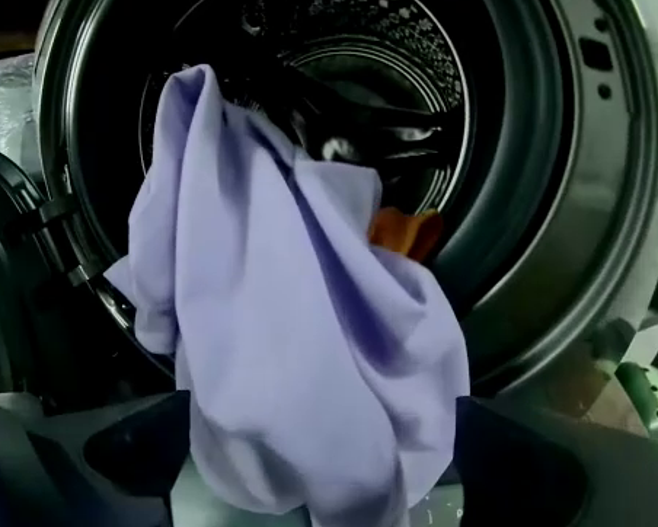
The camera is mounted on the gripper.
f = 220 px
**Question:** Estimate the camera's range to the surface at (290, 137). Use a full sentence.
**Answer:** Along the camera's viewing axis, the surface at (290, 137) is 19.3 inches out.

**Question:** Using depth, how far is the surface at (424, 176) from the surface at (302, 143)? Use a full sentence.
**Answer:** The actual distance between the surface at (424, 176) and the surface at (302, 143) is close to 11.4 inches.

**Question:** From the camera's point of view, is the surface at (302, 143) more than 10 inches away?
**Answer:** yes

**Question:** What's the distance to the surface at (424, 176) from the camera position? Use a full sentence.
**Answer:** The camera depth at the surface at (424, 176) is 18.9 inches.

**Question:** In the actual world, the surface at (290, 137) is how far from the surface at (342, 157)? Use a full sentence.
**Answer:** The vector from the surface at (290, 137) to the surface at (342, 157) has a length of 5.3 inches.

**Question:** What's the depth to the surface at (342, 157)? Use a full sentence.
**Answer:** The image puts the surface at (342, 157) at a depth of 20.6 inches.

